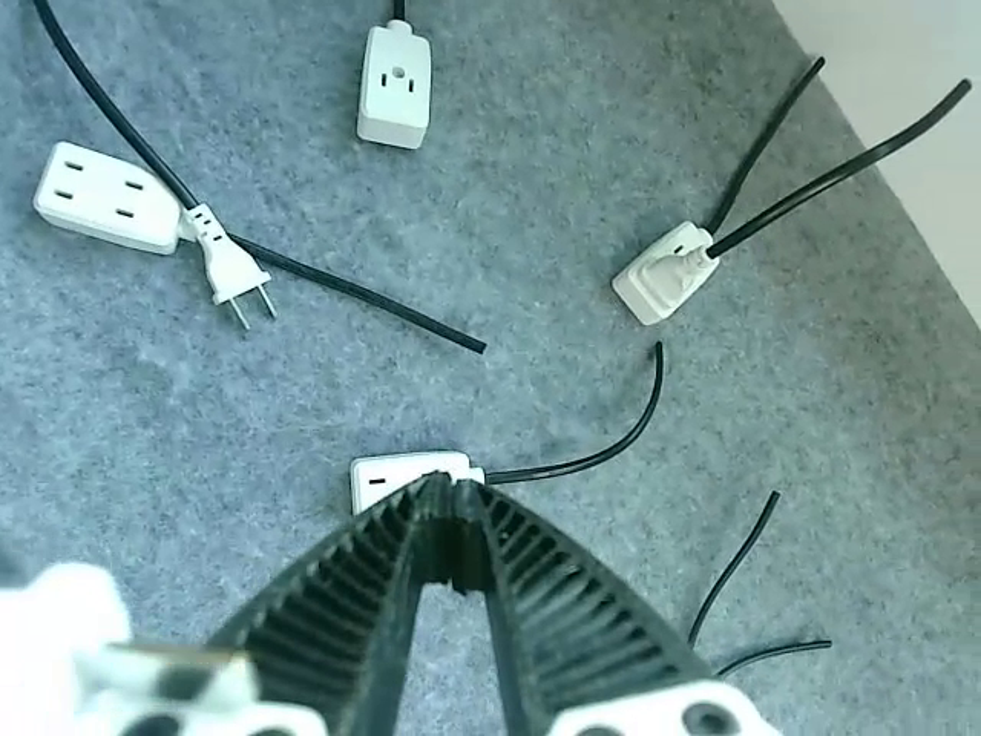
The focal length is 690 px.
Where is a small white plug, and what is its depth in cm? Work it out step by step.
Pixel: (672, 269)
Endpoints: (630, 308), (710, 234)
Span in the image = sqrt((710 - 630)^2 + (308 - 234)^2) = 109 px
Physical span ≈ 6.0 cm
Depth = focal length * physical span / span in the image = 690 * 6.0 / 109 = 38.0 cm
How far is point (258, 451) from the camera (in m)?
0.300
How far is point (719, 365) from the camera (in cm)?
39.4
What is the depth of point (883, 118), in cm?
45.4
